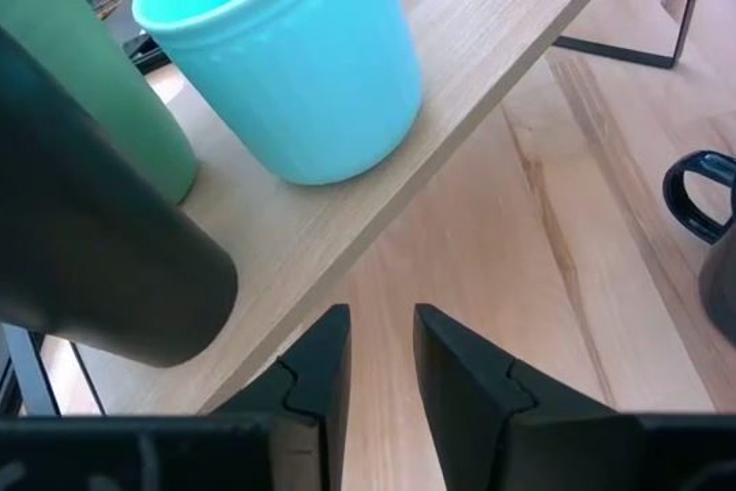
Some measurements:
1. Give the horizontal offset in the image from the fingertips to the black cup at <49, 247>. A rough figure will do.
9 centimetres to the left.
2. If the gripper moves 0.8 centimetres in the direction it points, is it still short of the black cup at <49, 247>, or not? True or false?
True.
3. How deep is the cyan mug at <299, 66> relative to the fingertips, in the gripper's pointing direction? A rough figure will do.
5 centimetres.
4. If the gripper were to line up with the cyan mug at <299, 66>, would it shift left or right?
Left.
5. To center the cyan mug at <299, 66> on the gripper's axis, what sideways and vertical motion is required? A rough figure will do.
2 centimetres to the left, 6 centimetres up.
